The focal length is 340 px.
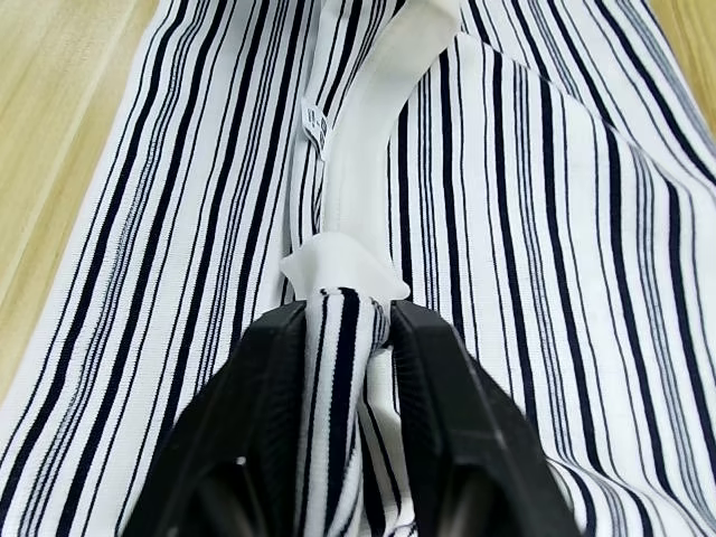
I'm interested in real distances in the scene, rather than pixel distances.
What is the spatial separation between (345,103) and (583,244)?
0.116 metres

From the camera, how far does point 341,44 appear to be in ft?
0.524

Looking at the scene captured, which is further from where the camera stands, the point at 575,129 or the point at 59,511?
the point at 575,129

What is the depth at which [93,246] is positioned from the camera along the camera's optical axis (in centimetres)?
13.6

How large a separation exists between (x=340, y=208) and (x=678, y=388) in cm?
14.0

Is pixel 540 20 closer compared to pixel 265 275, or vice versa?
pixel 265 275

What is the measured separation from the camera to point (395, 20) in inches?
5.89

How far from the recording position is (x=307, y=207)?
13.7 centimetres

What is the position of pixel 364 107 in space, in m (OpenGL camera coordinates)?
(0.003, 0.079, -0.150)

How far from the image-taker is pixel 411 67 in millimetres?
152

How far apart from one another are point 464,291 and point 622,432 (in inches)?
2.82

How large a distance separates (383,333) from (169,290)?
0.094 metres

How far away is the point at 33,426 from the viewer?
116 millimetres

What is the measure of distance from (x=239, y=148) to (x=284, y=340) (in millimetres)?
117

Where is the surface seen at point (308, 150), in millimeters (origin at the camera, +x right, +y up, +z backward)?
(-21, 59, -145)

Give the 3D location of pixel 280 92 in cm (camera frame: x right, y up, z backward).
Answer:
(-3.6, 9.2, -15.9)

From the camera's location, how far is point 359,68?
0.503 ft

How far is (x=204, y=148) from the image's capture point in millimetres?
152

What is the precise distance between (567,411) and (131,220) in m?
0.183

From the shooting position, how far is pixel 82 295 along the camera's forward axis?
0.131 meters

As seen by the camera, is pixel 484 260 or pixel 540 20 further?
pixel 540 20
